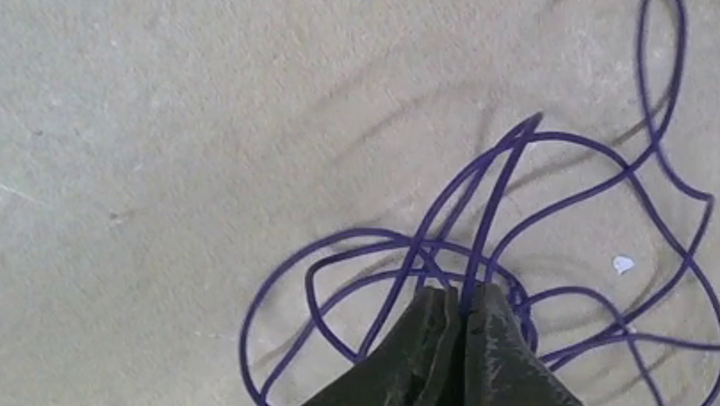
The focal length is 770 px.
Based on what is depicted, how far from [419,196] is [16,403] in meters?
0.108

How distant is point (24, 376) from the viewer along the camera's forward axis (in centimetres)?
20.0

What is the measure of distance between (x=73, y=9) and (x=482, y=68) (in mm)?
89

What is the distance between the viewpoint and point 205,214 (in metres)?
0.189

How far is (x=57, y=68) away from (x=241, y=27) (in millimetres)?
39

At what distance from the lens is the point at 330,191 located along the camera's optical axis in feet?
0.620

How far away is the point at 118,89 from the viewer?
0.587 ft

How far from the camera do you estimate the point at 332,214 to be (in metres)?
0.191

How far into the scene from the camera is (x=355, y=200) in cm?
19.0

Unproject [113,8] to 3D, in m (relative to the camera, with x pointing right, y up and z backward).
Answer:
(-0.051, 0.042, -0.173)

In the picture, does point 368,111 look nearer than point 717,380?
Yes

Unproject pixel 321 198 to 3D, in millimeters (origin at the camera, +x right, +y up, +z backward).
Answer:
(-8, 1, -190)

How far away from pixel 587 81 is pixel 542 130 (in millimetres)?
17

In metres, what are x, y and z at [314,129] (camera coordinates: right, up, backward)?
(-0.010, 0.017, -0.184)

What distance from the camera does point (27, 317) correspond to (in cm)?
19.5

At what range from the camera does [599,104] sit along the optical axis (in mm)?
185

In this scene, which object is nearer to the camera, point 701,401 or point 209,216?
point 209,216

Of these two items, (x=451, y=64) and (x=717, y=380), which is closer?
(x=451, y=64)

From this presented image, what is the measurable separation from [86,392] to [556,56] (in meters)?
0.141

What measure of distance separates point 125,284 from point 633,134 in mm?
129

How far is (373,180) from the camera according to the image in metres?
0.189
